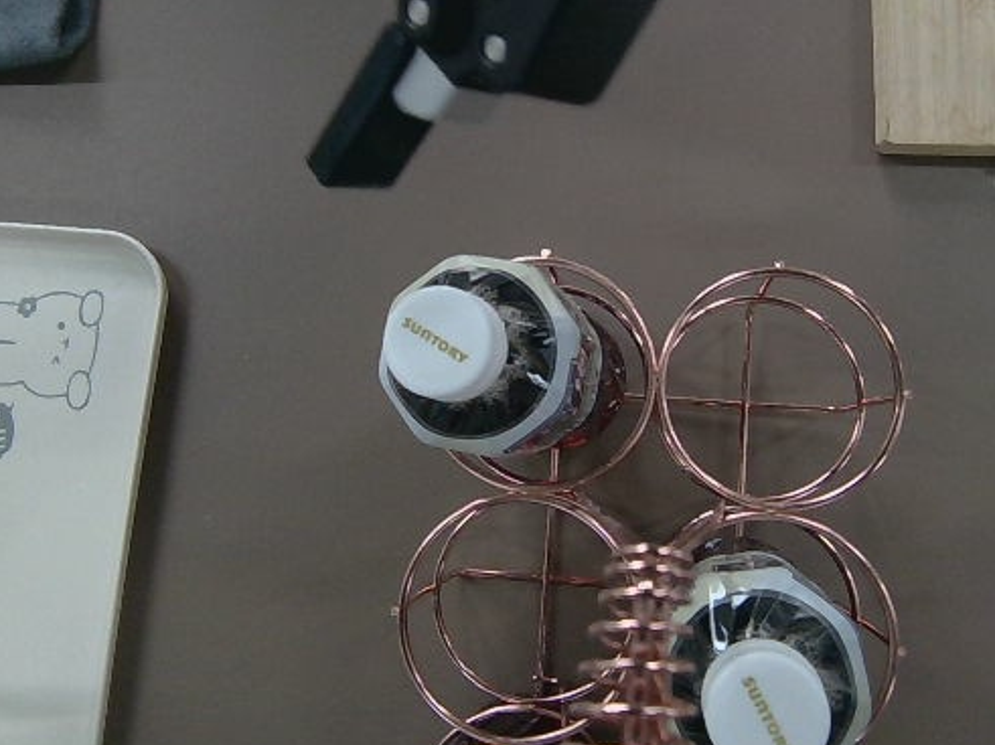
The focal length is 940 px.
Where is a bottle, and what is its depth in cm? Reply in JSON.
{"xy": [495, 367], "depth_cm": 26.6}
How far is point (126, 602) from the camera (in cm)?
45.3
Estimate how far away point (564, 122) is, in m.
0.479
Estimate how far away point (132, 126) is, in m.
0.490
